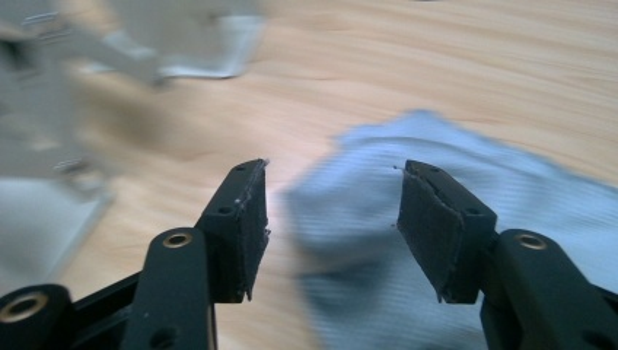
Operator: What distance is the surface at (509, 215) from the camera at?
Robot: Depth: 6.5 inches.
Operator: For this image, determine the depth of the cloth at (537, 200).
Robot: That's 6.6 inches.
Operator: From where this photo was taken, how far away is the surface at (107, 29)?
Robot: 11.5 inches, roughly.
Operator: In this picture, how far from the camera is the surface at (271, 40)?
Robot: Around 10.5 inches.
Operator: Camera distance of the surface at (64, 165)?
Robot: The surface at (64, 165) sits about 6.5 inches away.
Operator: Let me know whether the surface at (255, 292) is farther from the camera than 10 inches. True or false?
Robot: False
Operator: Now determine: the surface at (147, 204) or the surface at (251, 47), which is farther from the camera?
Robot: That would be the surface at (251, 47).
Operator: The surface at (255, 292) and the cloth at (537, 200): distance?
Robot: Close to 6.1 inches.
